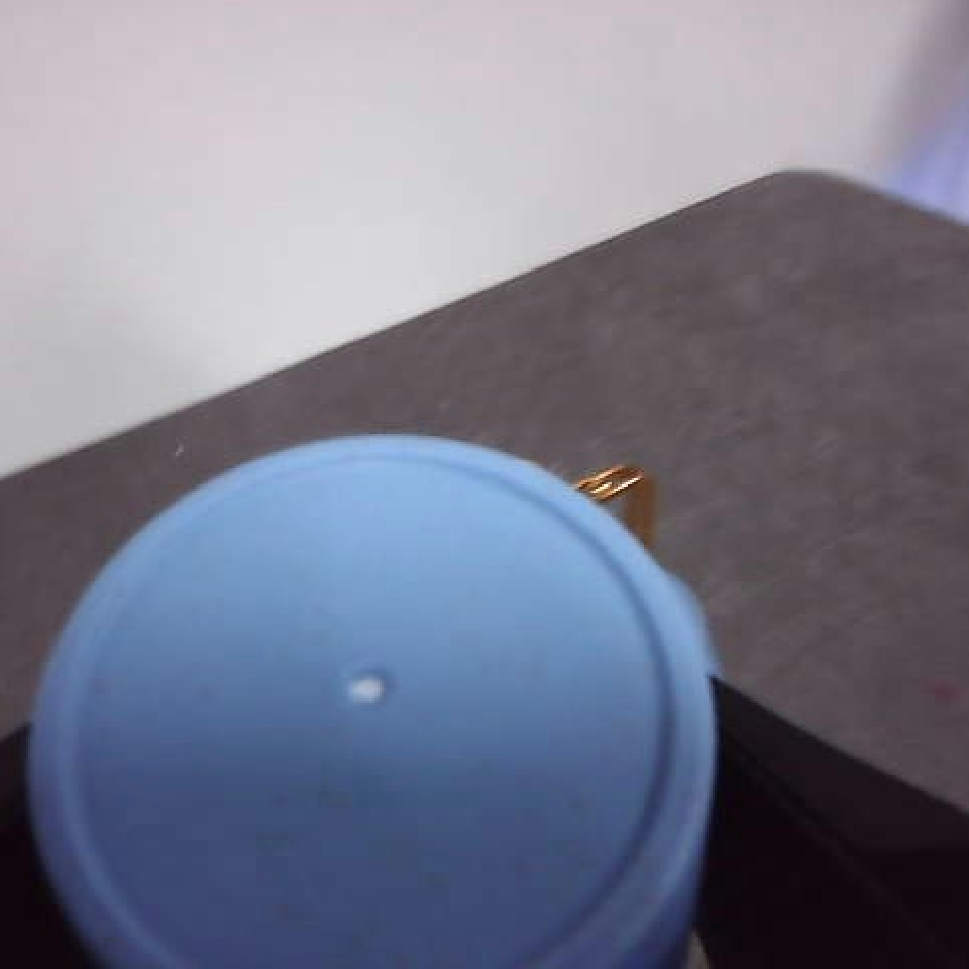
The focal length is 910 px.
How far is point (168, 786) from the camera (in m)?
0.074
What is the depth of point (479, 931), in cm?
6.3
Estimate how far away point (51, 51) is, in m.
0.587
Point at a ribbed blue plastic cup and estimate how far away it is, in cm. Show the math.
Pixel: (374, 711)
Edges: (39, 702), (709, 702)
Apparent size = 709 − 39 = 670 px
Actual size ≈ 5.7 cm
Distance from the camera = focal length × actual size ÷ apparent size = 910 × 5.7 ÷ 670 = 7.7 cm
